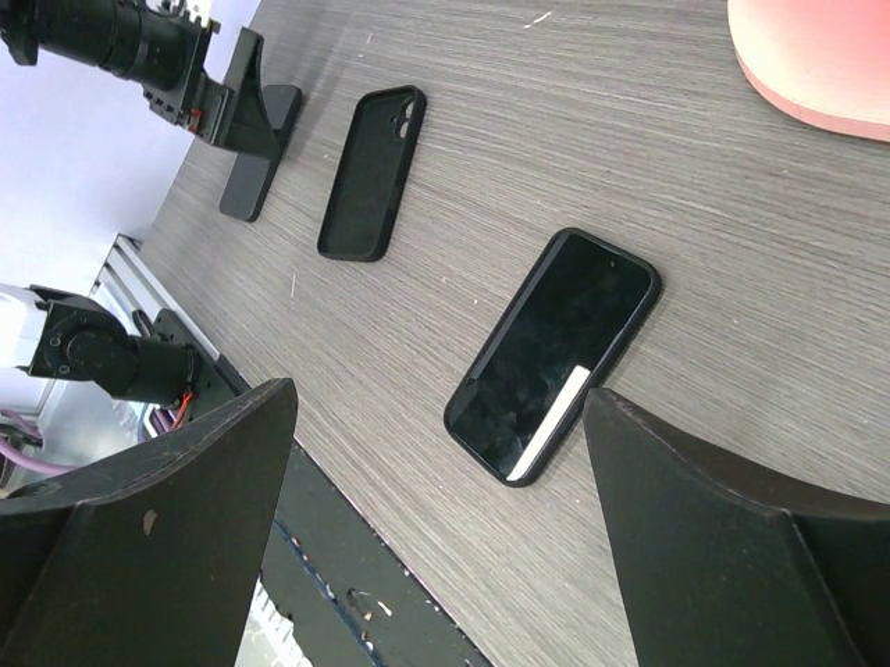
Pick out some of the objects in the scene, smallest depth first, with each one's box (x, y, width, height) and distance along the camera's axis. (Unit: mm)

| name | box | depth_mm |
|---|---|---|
| pink round object | [727, 0, 163, 142] | 251 |
| black smartphone | [444, 228, 217, 258] | 316 |
| black phone case | [317, 86, 109, 177] | 453 |

